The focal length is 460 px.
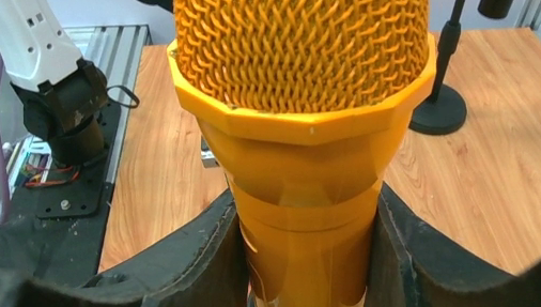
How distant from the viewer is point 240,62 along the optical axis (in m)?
0.082

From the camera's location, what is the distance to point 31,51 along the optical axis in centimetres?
47.2

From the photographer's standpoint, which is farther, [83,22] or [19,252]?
[83,22]

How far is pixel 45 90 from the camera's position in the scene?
0.495 m

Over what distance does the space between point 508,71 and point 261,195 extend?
2.492 feet

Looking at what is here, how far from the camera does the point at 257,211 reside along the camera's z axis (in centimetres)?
10.4

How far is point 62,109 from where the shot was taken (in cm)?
51.5

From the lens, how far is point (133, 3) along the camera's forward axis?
2.643 ft

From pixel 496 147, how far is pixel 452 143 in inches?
2.42

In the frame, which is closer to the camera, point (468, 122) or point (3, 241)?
point (3, 241)

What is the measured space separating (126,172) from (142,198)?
50 millimetres

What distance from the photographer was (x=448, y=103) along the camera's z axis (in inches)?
25.92

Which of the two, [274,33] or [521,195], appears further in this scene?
[521,195]

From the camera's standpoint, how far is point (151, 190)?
0.588 meters

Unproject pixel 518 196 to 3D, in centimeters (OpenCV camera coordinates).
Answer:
(31.5, 5.5, 56.1)

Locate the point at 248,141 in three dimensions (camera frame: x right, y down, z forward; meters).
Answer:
(-0.004, -0.002, 0.087)

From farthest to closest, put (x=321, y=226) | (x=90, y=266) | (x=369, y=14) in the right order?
(x=90, y=266) → (x=321, y=226) → (x=369, y=14)

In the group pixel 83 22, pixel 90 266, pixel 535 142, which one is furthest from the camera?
pixel 83 22

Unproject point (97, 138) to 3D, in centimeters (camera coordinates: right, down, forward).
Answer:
(-21.8, -2.0, 60.0)

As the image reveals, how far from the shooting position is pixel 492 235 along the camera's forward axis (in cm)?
52.5

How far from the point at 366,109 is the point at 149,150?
582 millimetres

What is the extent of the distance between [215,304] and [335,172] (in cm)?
3.4
